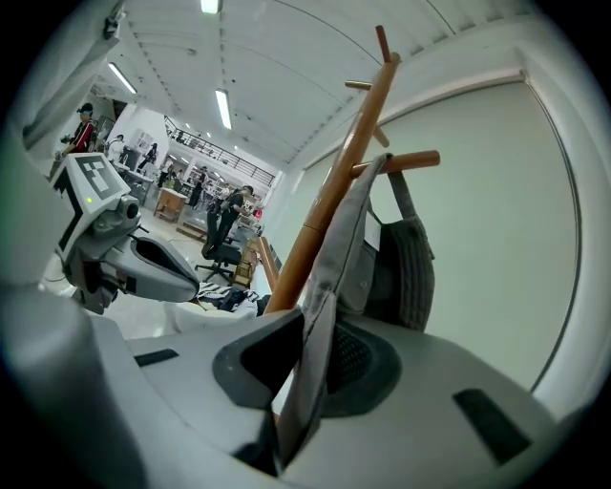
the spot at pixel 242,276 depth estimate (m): 2.85
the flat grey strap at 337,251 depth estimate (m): 0.10
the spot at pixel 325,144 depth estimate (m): 2.12
